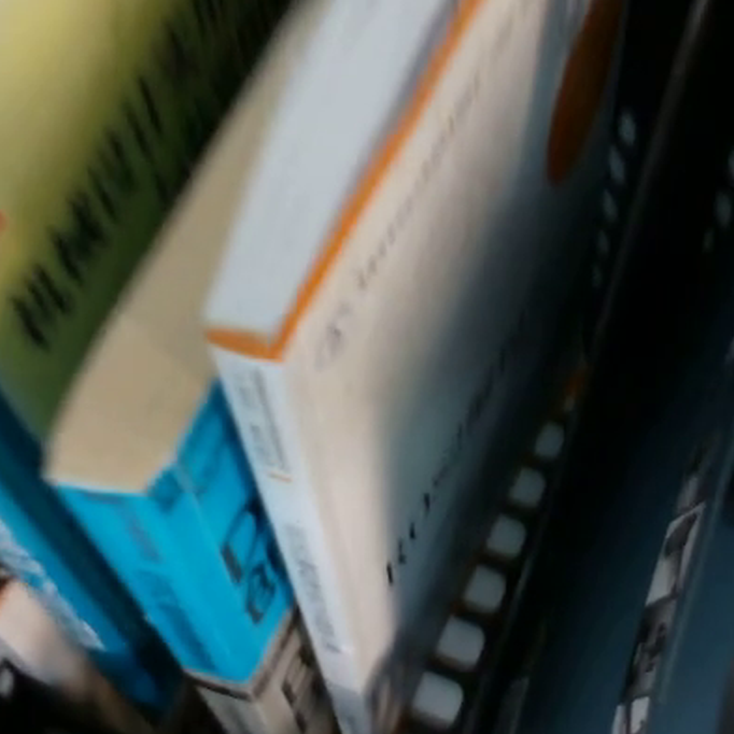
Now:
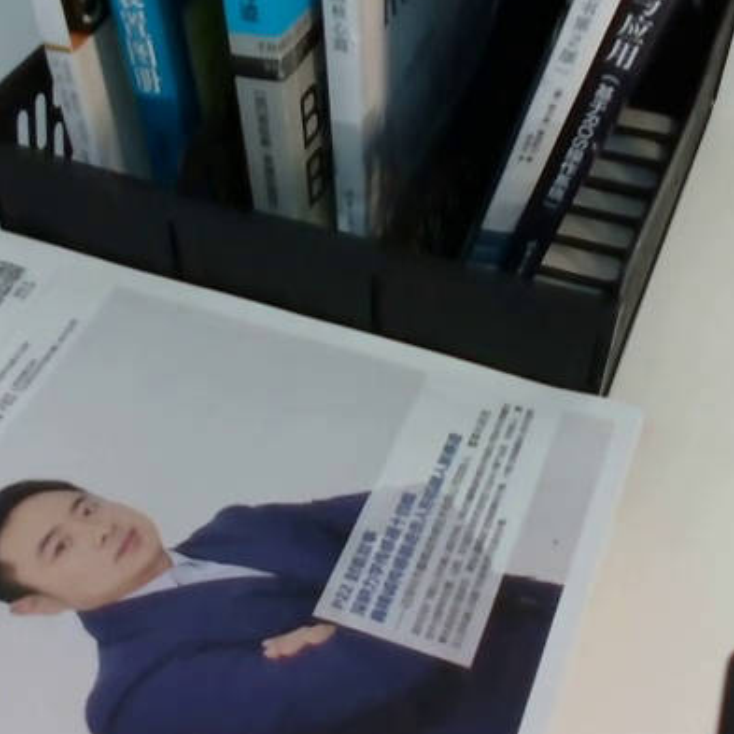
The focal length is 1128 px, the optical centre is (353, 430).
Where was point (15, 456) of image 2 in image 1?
out of view
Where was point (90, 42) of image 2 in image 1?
[13, 594]
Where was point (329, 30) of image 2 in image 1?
[317, 641]
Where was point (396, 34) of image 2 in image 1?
[407, 568]
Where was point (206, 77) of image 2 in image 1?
hidden
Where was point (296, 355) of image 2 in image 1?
out of view
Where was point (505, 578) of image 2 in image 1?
out of view
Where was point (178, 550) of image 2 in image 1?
out of view
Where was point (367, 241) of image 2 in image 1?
out of view
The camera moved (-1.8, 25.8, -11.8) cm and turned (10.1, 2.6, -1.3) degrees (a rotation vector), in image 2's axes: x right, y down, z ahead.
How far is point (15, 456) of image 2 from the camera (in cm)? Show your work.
In image 1: out of view, so can't triangulate
Depth by eye ≈ 39.6 cm
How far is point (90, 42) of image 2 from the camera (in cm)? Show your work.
In image 1: (13, 594)
Lens distortion: small
With the camera's turn undone = (13, 594) rotated by (-10.1, -2.6, 1.3) degrees = (-66, 800)
Disparity in y = 800 − 42 = 758 px
Pixels from centre = 800 − 430 = 370 px
Depth = (focal length × move down − pixels from centre × move ahead) ÷ disparity = (1128 × 25.8 − 370 × (-11.8)) ÷ 758 = (29102.4 − (-4366)) ÷ 758 = 33468.4 ÷ 758 = 44.2 cm
